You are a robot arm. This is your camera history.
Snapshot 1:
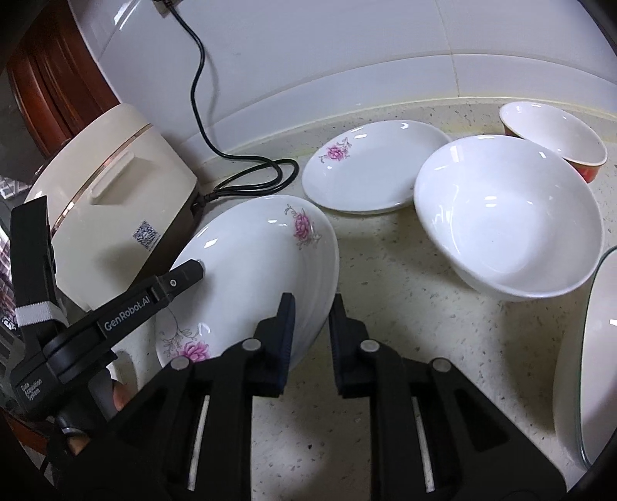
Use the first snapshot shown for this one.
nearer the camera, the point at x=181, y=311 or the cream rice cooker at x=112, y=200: point at x=181, y=311
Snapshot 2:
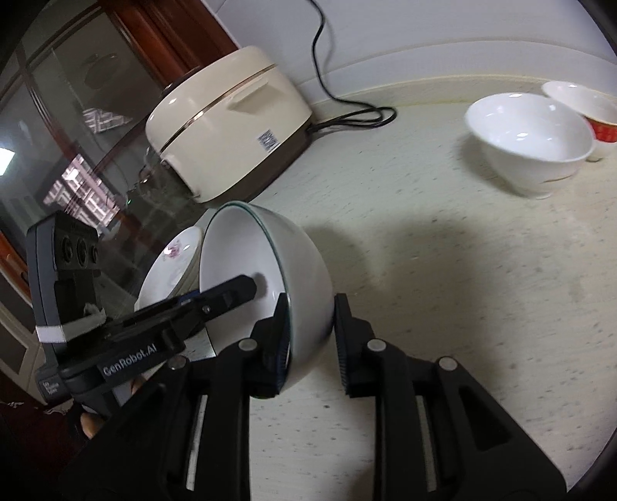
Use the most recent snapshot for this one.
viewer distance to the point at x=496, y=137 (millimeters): 133
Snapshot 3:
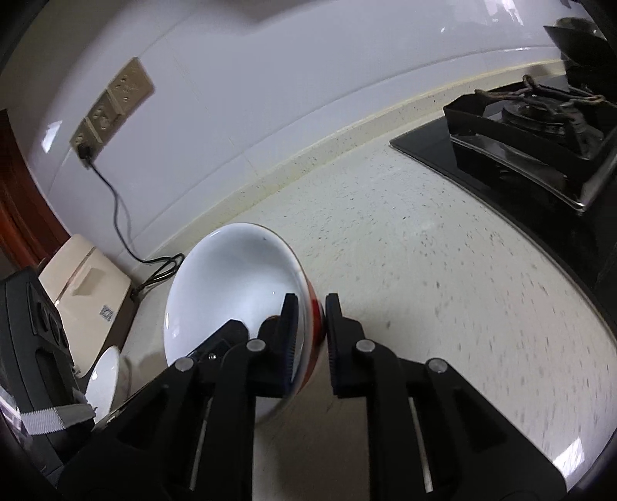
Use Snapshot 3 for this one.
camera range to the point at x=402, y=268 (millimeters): 173
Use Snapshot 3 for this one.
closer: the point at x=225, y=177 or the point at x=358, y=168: point at x=358, y=168
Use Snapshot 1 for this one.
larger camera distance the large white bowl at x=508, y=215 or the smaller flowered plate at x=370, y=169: smaller flowered plate
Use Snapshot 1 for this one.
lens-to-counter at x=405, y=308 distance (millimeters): 125
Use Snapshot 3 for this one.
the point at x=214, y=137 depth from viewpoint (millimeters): 355
